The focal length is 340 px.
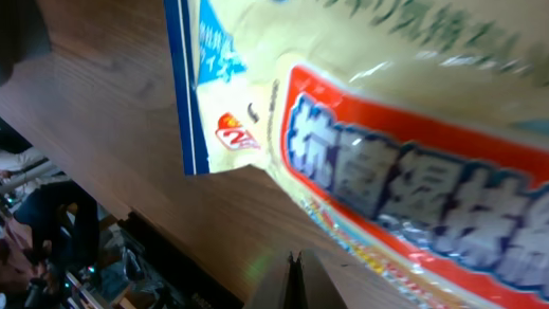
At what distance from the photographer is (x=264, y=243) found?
8.87 inches

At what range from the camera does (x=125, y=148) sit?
292mm

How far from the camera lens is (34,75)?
0.347 meters

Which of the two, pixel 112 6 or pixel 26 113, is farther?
pixel 26 113

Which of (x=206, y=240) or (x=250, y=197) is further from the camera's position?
(x=206, y=240)

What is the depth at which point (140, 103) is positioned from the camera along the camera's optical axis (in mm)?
232

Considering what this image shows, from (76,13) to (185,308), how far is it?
0.247 m

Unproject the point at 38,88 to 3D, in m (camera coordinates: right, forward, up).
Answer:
(-0.240, 0.359, 0.068)

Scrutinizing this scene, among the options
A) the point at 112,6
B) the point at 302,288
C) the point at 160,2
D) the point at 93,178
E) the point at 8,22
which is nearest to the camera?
the point at 302,288

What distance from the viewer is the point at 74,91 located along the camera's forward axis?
11.74 inches

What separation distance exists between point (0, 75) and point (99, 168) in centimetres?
12.0

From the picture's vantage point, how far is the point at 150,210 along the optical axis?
0.332 m

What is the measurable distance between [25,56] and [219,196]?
21.8 cm

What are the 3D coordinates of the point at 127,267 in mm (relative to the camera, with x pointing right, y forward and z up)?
(-156, 379, -120)

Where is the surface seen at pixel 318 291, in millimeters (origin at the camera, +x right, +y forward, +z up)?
(9, 68, -27)

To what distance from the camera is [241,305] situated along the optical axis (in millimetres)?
311

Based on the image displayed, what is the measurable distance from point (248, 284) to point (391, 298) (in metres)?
0.135

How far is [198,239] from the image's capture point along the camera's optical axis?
0.294 metres

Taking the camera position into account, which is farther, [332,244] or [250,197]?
[250,197]

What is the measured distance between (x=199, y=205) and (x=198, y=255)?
0.253 feet

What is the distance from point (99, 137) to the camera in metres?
0.315

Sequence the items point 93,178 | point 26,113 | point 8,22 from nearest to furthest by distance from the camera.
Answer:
point 8,22 < point 93,178 < point 26,113

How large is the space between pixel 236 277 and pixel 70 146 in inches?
9.76
